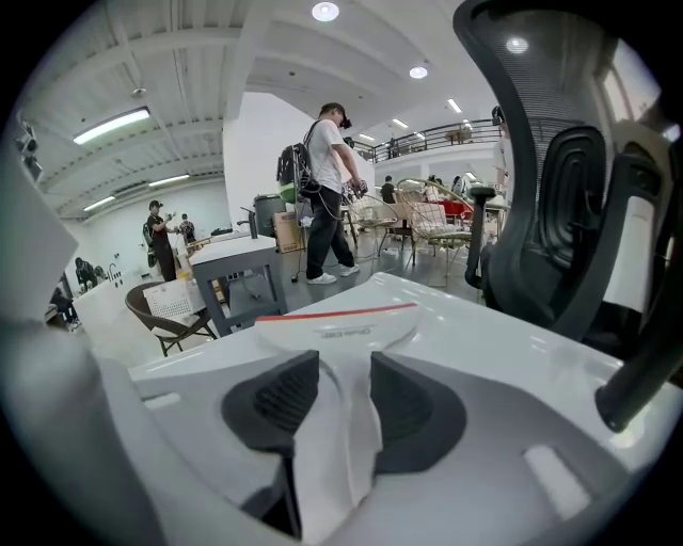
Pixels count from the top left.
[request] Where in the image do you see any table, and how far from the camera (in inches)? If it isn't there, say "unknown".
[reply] x=481, y=330, 5 inches
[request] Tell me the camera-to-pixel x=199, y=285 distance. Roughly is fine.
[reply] About 23 inches.
